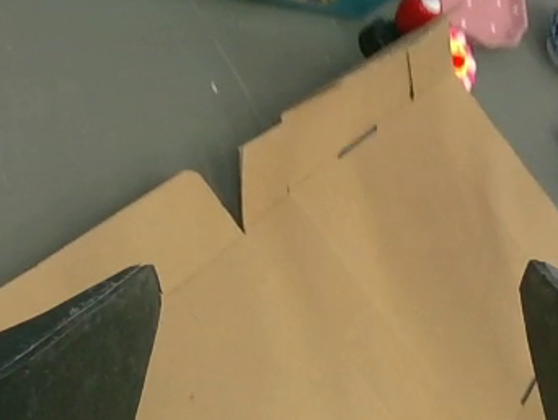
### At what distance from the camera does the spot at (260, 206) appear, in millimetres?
approx. 450 millimetres

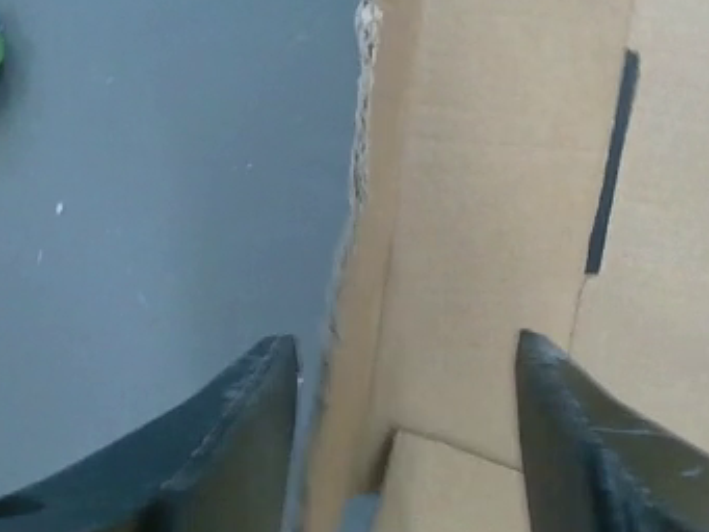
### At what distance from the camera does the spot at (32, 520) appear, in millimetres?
approx. 68 millimetres

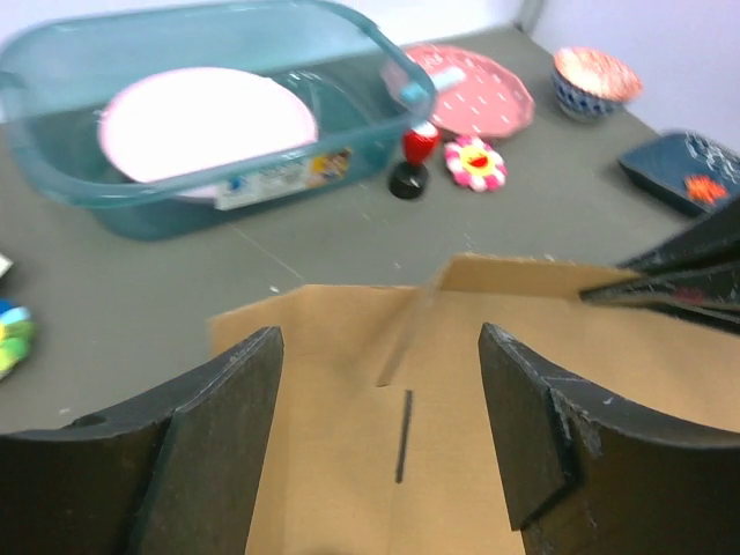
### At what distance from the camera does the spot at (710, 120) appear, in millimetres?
approx. 609 millimetres

